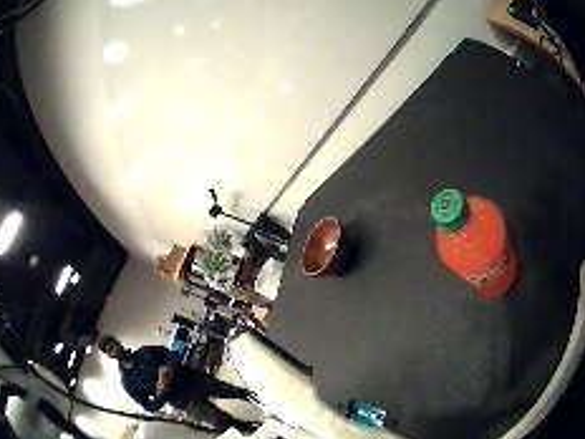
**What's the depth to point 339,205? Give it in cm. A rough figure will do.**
Approximately 79cm.

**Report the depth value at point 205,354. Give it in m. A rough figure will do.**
Approximately 3.98m.

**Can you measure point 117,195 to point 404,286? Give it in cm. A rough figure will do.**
Approximately 284cm.

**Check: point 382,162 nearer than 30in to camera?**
Yes.

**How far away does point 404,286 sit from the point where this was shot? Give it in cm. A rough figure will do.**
Approximately 37cm.

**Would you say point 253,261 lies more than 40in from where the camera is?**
Yes.

